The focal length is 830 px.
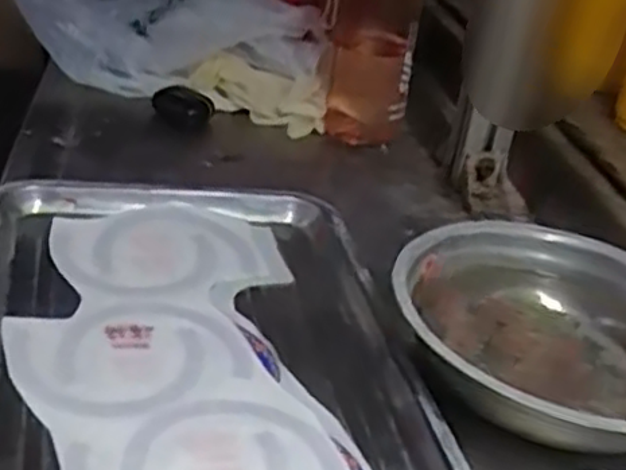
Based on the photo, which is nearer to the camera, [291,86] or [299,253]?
[299,253]

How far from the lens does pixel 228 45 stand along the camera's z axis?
80.8cm

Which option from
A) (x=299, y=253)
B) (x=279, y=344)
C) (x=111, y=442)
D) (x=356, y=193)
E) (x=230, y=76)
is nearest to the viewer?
(x=111, y=442)

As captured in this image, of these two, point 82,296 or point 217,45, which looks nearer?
point 82,296

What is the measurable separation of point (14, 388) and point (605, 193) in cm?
48.7

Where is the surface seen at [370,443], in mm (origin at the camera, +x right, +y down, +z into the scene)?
(31, 113, 451)

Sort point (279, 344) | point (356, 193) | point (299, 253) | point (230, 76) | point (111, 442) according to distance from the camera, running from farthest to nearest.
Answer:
point (230, 76), point (356, 193), point (299, 253), point (279, 344), point (111, 442)

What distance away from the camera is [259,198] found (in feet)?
2.101

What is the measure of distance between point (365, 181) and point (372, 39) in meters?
0.157

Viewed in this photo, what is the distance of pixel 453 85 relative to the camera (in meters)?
0.982

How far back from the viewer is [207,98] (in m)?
0.796

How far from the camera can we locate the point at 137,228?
592 mm

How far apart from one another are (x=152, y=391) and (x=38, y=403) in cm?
6.2

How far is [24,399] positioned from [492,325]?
0.290 metres

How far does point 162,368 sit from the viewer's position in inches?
18.53

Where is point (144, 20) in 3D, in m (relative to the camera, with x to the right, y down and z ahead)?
(-0.171, -0.217, 0.843)

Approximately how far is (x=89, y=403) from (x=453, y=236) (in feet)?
0.938

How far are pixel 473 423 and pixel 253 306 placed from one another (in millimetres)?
156

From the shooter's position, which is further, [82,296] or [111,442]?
[82,296]

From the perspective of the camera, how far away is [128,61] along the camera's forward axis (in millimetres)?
810

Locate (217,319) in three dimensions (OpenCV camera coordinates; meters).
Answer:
(-0.060, 0.053, 0.521)

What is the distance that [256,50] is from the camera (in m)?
0.806

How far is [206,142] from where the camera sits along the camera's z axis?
2.481ft
